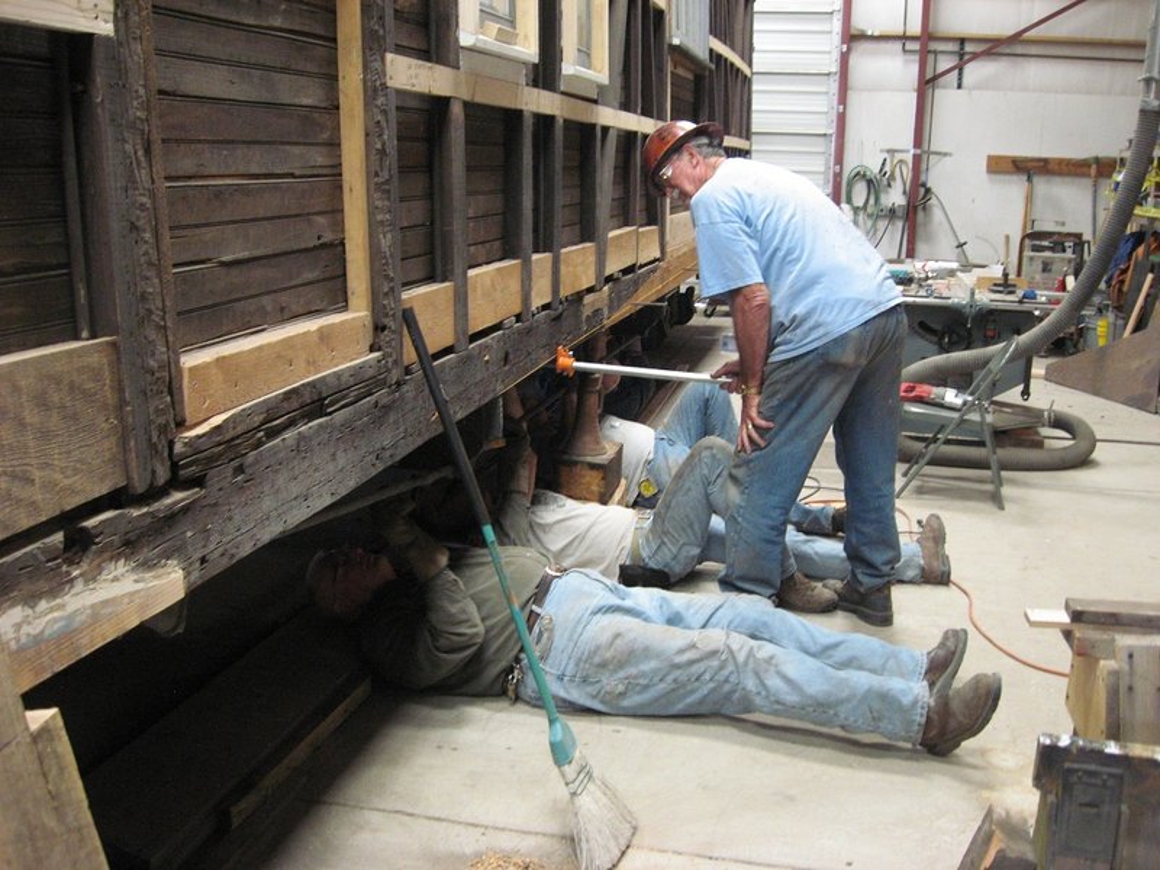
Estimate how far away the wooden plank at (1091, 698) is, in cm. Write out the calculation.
Edges: (1091, 657), (1091, 739)
Real size ≈ 16.1 cm
Size in pixels = 739 − 657 = 82 px
Focal length ≈ 1050 px
Depth = focal length × real size ÷ size in pixels = 1050 × 16.1 ÷ 82 = 206.2 cm
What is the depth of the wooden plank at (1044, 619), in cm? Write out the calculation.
Edges: (1024, 618), (1070, 620)
Real size ≈ 9.5 cm
Size in pixels = √((1070 − 1024)² + (620 − 618)²) = 46 px
Depth = focal length × real size ÷ size in pixels = 1050 × 9.5 ÷ 46 = 216.8 cm
